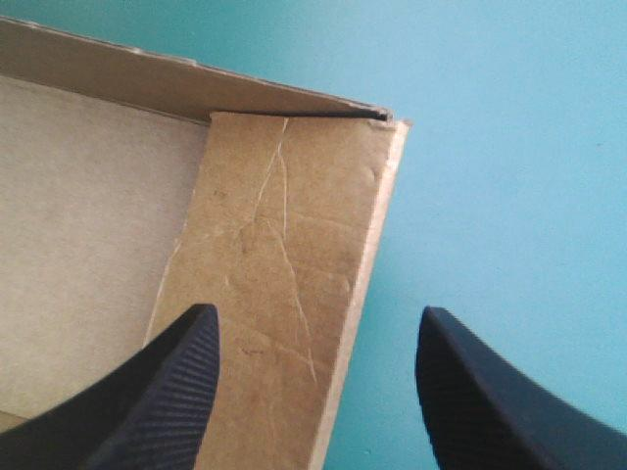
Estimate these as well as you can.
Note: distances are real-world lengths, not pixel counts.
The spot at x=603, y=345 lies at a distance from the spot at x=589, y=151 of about 9.5 centimeters.
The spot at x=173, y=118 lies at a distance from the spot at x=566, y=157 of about 19.4 centimeters.
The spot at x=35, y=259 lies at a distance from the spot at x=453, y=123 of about 21.6 centimeters.
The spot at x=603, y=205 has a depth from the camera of 23.8 centimeters.
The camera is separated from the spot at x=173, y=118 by 24.0 centimeters.
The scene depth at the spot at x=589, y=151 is 23.8 centimeters.
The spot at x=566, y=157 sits 23.8 centimeters from the camera.
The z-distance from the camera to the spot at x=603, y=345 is 24.0 centimeters.
